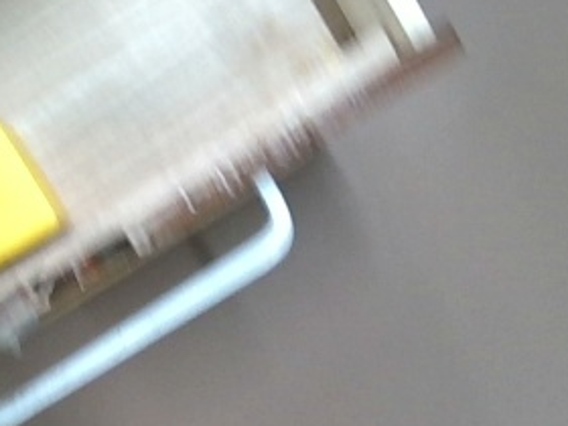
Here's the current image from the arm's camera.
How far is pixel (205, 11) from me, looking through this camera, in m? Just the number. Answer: 0.350
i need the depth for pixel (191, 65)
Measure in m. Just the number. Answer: 0.349
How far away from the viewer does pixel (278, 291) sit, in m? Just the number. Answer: 0.479
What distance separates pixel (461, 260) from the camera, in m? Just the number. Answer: 0.496
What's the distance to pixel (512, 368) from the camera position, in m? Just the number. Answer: 0.499
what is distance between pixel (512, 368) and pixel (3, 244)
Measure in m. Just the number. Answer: 0.335
